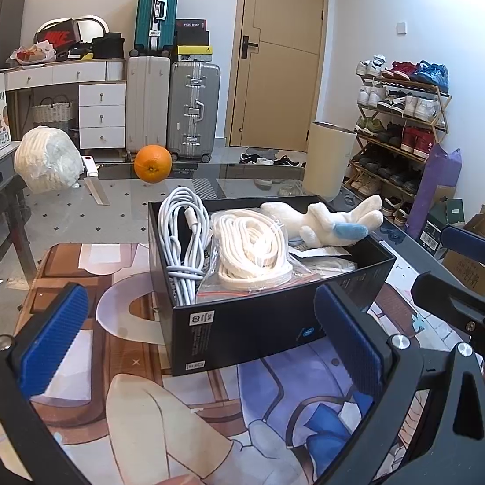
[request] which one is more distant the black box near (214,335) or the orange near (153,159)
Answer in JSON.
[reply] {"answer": "orange"}
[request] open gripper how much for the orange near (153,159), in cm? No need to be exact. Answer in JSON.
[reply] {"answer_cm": 6}
